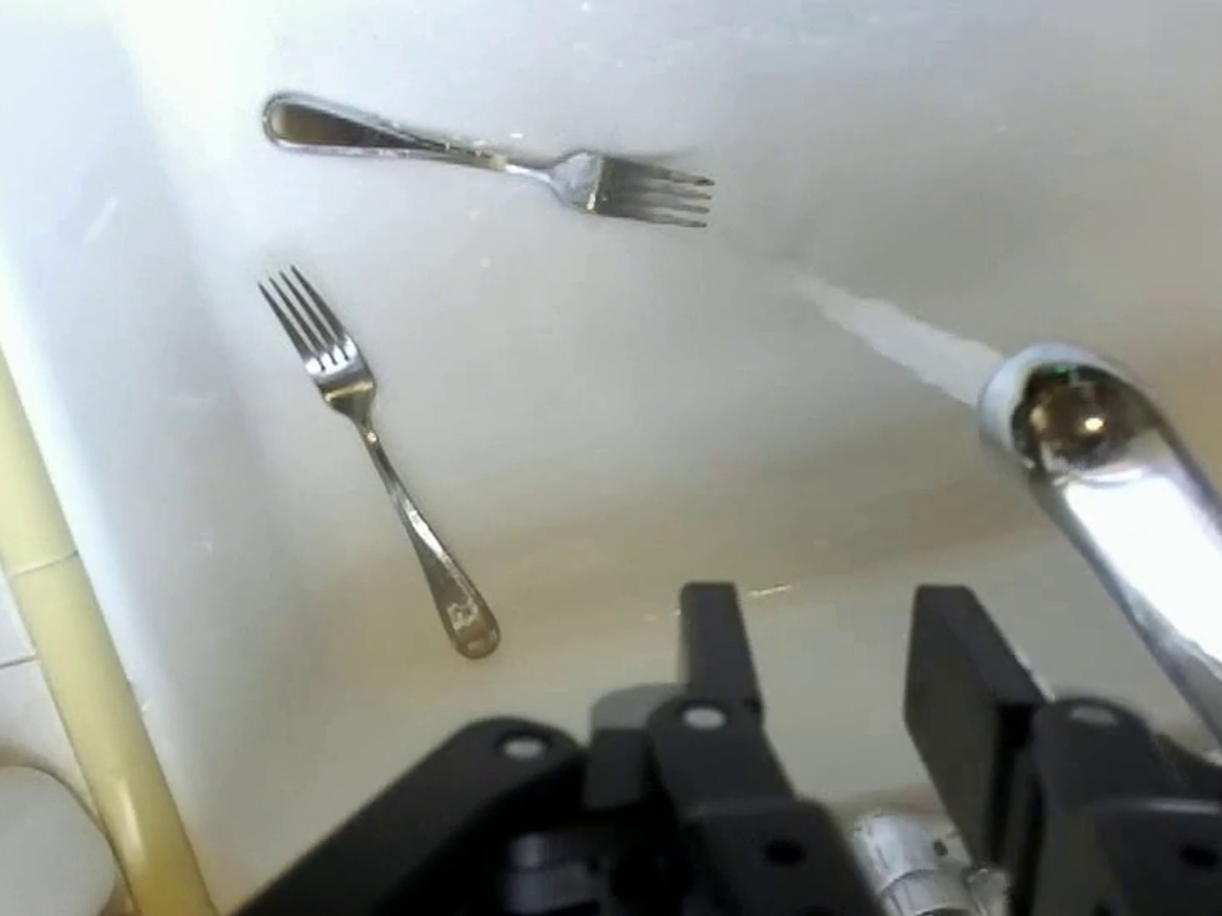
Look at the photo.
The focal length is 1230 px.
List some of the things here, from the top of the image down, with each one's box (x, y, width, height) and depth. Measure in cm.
1. silver fork: [262, 92, 452, 135]; 58.1 cm
2. silver fork: [259, 267, 241, 392]; 59.7 cm

